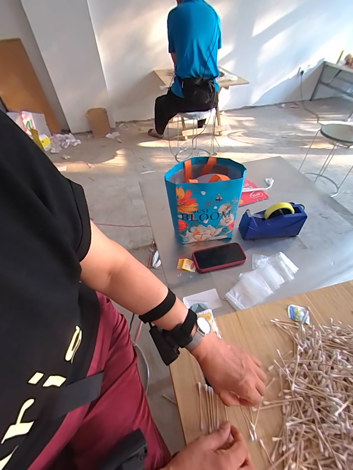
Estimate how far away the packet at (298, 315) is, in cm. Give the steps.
Endpoints: (287, 311), (309, 317)
Physical size ≈ 5.9 cm
Size in the image = √((309 - 287)² + (317 - 311)²) = 23 px
Focal length ≈ 210 px
Distance = focal length · physical size / size in the image = 210 · 5.9 / 23 = 53.9 cm
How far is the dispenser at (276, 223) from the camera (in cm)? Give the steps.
Endpoints: (239, 223), (306, 218)
Physical size ≈ 23.8 cm
Size in the image = √((306 - 239)² + (223 - 218)²) = 67 px
Distance = focal length · physical size / size in the image = 210 · 23.8 / 67 = 74.6 cm
